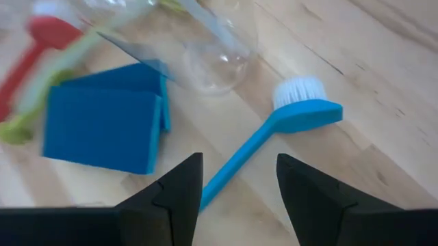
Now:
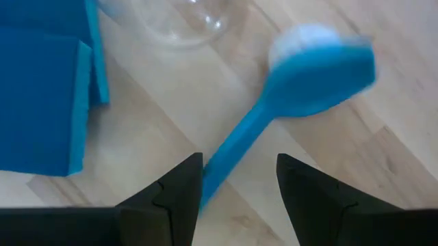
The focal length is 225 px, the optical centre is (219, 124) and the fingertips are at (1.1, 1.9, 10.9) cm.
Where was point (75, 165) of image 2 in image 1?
[150, 168]
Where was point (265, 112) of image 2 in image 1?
[268, 129]
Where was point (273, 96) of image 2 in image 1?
[274, 120]
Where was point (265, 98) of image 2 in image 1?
[269, 121]
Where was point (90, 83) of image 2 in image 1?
[160, 118]
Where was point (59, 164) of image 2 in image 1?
[140, 166]
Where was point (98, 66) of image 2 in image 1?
[164, 108]
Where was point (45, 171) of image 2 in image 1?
[131, 170]
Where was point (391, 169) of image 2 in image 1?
[382, 180]
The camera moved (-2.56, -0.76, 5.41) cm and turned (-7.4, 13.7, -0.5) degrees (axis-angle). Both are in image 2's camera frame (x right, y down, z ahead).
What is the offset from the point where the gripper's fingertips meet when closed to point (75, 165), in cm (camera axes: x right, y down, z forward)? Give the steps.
Same point in image 1: (150, 168)
Lens distortion: small
Without the rotation = (150, 168) rotated by (7.4, -13.7, 0.5) degrees = (87, 141)
Shift in y = 141 - 165 = -24 px
Pixels from centre = 141 - 124 = 17 px
Depth = (focal length * move down - pixels from centre * move ahead) / shift = (225 * (-0.76) - 17 * 5.41) / (-24) = (-171 - 91.97) / (-24) = -262.97 / (-24) = 11.0 cm
Right of the camera = (x - centre x) * depth / focal length = (75 - 219) * 11.0 / 225 = -7.0 cm
Down from the camera = (y - centre y) * depth / focal length = (165 - 124) * 11.0 / 225 = 2.0 cm
From the fingertips = (right, down, depth) - fingertips = (-7.0, 2.0, 11.0) - (1.1, 1.9, 10.9) = (-8.1, 0.1, 0.1) cm
Between the fingers? no
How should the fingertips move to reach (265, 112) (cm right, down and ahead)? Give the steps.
Same point in image 1: (268, 129)
Lens distortion: small
Without the rotation = (268, 129) rotated by (7.4, -13.7, 0.5) degrees = (214, 100)
Shift in x = 214 - 265 = -51 px
Pixels from centre = 214 - 219 = -5 px
Depth = (focal length * move right - pixels from centre * move ahead) / shift = (225 * (-2.56) - (-5) * 5.41) / (-51) = (-576 - (-27.05)) / (-51) = -548.95 / (-51) = 10.8 cm
Right of the camera = (x - centre x) * depth / focal length = (265 - 219) * 10.8 / 225 = 2.2 cm
Down from the camera = (y - centre y) * depth / focal length = (112 - 124) * 10.8 / 225 = -0.6 cm
From the fingertips = (right, down, depth) - fingertips = (2.2, -0.6, 10.8) - (1.1, 1.9, 10.9) = (1.1, -2.5, -0.1) cm
Between the fingers? no
